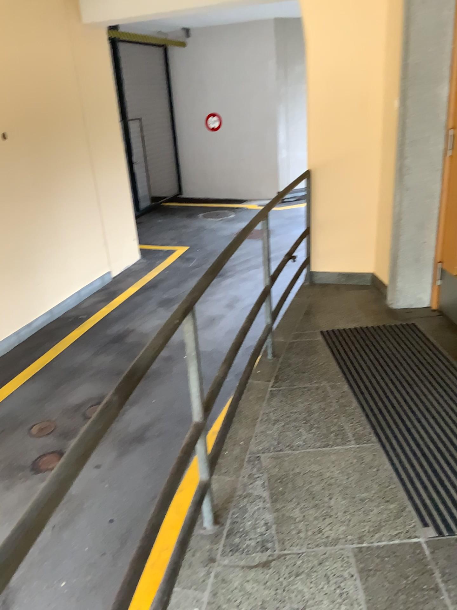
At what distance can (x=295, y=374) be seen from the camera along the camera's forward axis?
2926mm

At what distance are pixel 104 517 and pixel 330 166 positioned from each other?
117 inches

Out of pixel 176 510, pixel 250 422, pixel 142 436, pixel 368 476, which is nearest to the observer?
pixel 176 510

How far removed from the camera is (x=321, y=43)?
11.9 feet

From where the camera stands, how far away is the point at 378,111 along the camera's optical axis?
3666 mm

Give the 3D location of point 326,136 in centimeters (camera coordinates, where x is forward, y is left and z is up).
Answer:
(388, -75, 124)

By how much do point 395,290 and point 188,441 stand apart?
2.38 metres

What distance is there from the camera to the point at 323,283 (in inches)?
167

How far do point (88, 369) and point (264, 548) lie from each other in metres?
3.41

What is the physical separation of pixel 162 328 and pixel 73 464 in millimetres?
545

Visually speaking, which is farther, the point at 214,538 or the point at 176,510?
the point at 214,538

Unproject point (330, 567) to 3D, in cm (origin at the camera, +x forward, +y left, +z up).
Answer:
(173, -35, -92)

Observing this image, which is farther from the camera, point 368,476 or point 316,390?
point 316,390

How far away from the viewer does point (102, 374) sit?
4770mm

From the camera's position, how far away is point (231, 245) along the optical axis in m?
2.09

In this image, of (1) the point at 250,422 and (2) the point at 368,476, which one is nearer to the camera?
(2) the point at 368,476

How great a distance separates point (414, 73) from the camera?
3.16 meters

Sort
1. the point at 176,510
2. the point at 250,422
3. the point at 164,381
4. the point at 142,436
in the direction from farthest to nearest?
1. the point at 164,381
2. the point at 142,436
3. the point at 250,422
4. the point at 176,510

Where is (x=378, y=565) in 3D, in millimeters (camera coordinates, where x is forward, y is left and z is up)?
(1723, -513, -905)

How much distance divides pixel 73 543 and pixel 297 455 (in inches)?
64.5

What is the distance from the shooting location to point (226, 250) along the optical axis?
2.04 m

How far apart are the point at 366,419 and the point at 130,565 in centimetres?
161

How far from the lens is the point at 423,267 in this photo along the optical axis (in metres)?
3.51
